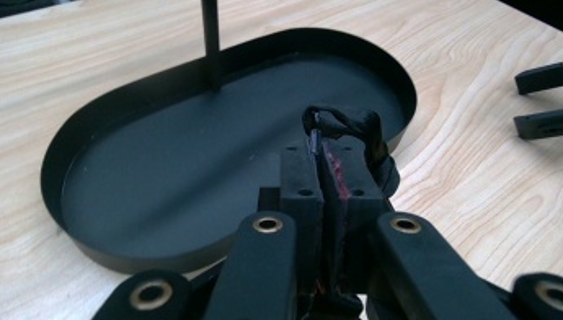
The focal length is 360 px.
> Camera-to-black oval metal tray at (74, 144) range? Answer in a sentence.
From the viewpoint of this photo, the black oval metal tray at (74, 144) is 26 centimeters away.
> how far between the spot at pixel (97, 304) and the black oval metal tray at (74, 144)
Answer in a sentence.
Taking depth into account, the spot at pixel (97, 304) and the black oval metal tray at (74, 144) are 12 centimeters apart.
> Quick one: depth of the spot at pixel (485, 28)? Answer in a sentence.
By my estimate, the spot at pixel (485, 28) is 43 centimeters from the camera.
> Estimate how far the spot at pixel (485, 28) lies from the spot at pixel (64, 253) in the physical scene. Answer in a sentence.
The spot at pixel (64, 253) and the spot at pixel (485, 28) sit about 50 centimeters from each other.
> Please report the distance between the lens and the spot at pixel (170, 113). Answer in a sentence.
In this image, the depth of the spot at pixel (170, 113) is roughly 30 centimeters.
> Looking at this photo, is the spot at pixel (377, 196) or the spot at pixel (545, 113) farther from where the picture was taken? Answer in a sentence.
Of the spot at pixel (377, 196) and the spot at pixel (545, 113), the more remote from the camera is the spot at pixel (545, 113).
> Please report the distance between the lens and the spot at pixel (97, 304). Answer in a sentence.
Looking through the camera, the spot at pixel (97, 304) is about 21 centimeters away.
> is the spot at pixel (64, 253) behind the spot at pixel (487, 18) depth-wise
no
